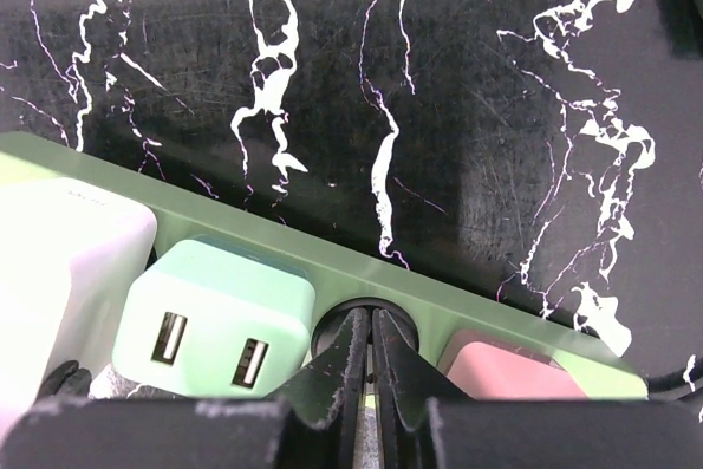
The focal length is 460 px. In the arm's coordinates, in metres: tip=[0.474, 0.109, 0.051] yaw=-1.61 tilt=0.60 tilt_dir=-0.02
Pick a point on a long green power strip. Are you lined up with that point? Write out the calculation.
Long green power strip: at (340, 273)
Where the gripper would land, going straight down: (367, 320)
Offset right in the picture ≈ -0.009 m
Offset up in the picture ≈ 0.014 m
Picture right, in the arm's axes = (cos(yaw), sin(yaw)) = (cos(-1.61), sin(-1.61)) = (-0.039, -0.999)
Picture up, in the arm's axes = (-sin(yaw), cos(yaw)) = (0.999, -0.039)
Move = offset right × picture right + offset up × picture up = -0.009 × (-0.039, -0.999) + 0.014 × (0.999, -0.039) = (0.014, 0.008) m
Goal = tip + move = (0.474, 0.109) + (0.014, 0.008) = (0.488, 0.117) m
Length of the move = √(0.014² + 0.008²) = 0.016 m
Lined up (within 0.02 m)? 0.016 < 0.02, so yes
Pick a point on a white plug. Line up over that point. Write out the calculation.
White plug: at (73, 242)
Where the gripper would land, going straight down: (367, 320)
Offset right in the picture ≈ -0.055 m
Offset up in the picture ≈ 0.039 m
Picture right, in the arm's axes = (cos(yaw), sin(yaw)) = (cos(-1.61), sin(-1.61)) = (-0.039, -0.999)
Picture up, in the arm's axes = (-sin(yaw), cos(yaw)) = (0.999, -0.039)
Move = offset right × picture right + offset up × picture up = -0.055 × (-0.039, -0.999) + 0.039 × (0.999, -0.039) = (0.041, 0.053) m
Goal = tip + move = (0.474, 0.109) + (0.041, 0.053) = (0.515, 0.162) m
Length of the move = √(0.041² + 0.053²) = 0.067 m
Lined up already (within 0.02 m)? 0.067 ≥ 0.02, so no
